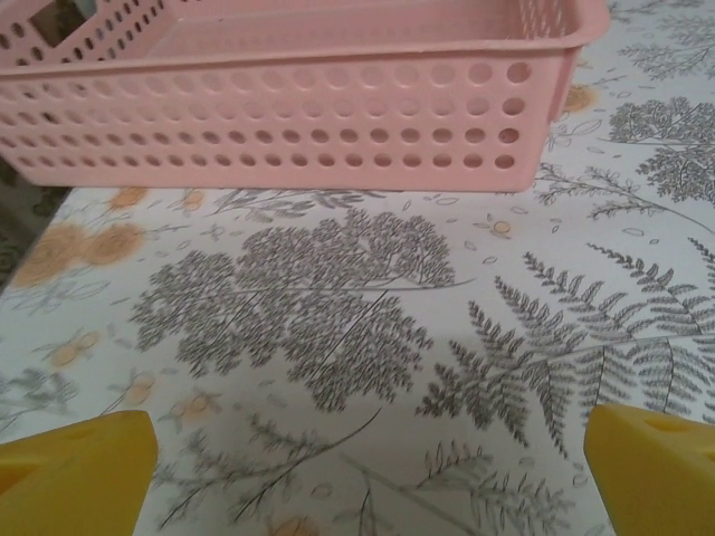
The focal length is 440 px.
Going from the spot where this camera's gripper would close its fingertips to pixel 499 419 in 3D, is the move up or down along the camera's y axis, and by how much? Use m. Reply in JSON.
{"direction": "down", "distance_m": 0.021}

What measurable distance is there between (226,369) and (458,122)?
0.148 m

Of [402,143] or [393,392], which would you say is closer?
[393,392]

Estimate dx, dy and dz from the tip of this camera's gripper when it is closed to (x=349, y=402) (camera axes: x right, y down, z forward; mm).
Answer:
(-7, 18, 76)

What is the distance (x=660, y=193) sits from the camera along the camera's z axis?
8.31 inches

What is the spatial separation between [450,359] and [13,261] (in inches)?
12.80

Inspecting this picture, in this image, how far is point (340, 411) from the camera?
0.553ft

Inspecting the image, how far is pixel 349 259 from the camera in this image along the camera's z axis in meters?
0.213

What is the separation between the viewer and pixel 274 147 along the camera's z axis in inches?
8.82

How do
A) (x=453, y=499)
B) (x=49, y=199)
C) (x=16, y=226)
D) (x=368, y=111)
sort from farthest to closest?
(x=49, y=199) > (x=16, y=226) > (x=368, y=111) > (x=453, y=499)

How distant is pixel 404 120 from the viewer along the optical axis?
197 mm

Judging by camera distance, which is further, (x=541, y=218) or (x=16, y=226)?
(x=16, y=226)

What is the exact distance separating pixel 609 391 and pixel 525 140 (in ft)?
0.361

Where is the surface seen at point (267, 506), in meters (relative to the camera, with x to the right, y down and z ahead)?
(-0.033, 0.083, 0.152)

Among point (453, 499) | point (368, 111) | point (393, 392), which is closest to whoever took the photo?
point (453, 499)

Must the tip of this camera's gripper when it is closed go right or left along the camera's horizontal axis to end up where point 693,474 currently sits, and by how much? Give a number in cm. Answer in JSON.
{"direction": "right", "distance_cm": 4.8}

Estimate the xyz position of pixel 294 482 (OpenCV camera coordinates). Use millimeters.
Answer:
(-24, 77, 155)

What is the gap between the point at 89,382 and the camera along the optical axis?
19.1 centimetres

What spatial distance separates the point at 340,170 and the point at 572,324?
0.437 ft

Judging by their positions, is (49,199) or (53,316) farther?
(49,199)

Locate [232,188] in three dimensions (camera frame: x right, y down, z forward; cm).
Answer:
(-7.6, -4.8, 25.8)

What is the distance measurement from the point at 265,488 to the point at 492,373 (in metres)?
0.095

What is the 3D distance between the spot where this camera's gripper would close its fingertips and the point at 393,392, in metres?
0.078

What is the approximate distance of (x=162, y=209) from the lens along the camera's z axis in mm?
255

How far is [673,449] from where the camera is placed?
0.070 m

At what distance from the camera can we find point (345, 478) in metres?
0.154

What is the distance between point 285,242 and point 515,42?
136mm
